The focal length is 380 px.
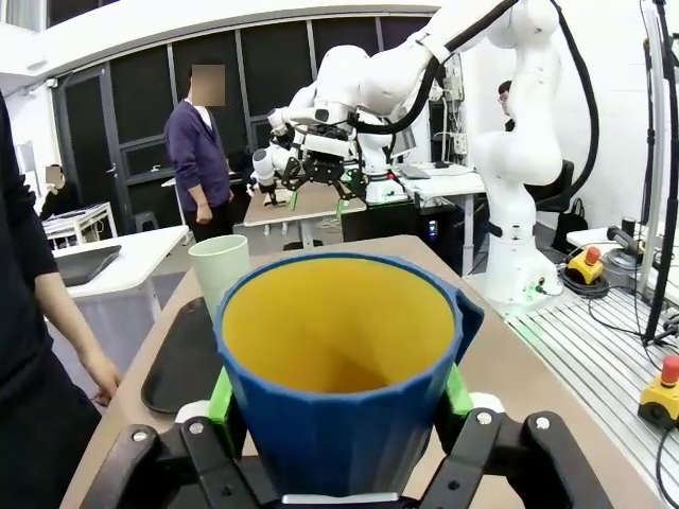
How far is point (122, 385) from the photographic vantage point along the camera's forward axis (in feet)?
1.583

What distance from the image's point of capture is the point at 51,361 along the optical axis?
42.9 cm

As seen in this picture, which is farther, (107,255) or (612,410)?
(107,255)

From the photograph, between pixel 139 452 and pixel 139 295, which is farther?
pixel 139 295

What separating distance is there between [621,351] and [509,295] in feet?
0.979

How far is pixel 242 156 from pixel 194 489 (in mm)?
4060

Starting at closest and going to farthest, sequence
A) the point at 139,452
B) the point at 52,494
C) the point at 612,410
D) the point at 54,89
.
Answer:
the point at 139,452, the point at 52,494, the point at 612,410, the point at 54,89

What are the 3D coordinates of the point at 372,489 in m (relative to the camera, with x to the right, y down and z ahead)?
(0.011, 0.071, 0.104)

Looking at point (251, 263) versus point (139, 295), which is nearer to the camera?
point (251, 263)

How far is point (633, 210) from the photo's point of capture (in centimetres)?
222.3

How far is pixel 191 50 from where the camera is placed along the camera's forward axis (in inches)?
151.85

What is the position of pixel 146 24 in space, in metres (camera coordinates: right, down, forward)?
(-2.197, -2.707, 3.414)

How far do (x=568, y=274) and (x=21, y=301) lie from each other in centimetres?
117.1

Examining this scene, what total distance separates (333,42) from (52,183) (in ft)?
11.320

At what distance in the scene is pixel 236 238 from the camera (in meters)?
0.570

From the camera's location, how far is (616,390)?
0.528 metres

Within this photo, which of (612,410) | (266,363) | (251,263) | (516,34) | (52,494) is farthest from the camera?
(251,263)

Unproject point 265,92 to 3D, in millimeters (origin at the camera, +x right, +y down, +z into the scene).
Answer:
(-869, -2005, 4221)

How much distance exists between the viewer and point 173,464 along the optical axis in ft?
0.285

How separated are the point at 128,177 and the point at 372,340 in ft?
16.126

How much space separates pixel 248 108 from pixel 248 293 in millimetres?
4638

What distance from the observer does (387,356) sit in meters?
0.145

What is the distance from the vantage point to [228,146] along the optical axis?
14.396 feet
